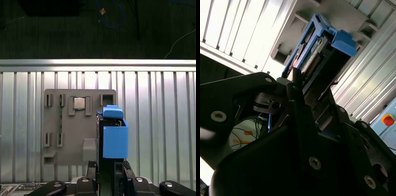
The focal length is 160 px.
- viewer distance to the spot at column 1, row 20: 131.0 cm
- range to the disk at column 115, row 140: 12.2 cm
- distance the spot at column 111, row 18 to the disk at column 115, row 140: 140.3 cm
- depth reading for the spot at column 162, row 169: 46.7 cm
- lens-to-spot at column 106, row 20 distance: 133.6 cm
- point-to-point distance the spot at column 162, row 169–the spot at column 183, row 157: 7.2 cm
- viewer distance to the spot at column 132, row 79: 48.1 cm
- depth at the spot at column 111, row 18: 133.9 cm
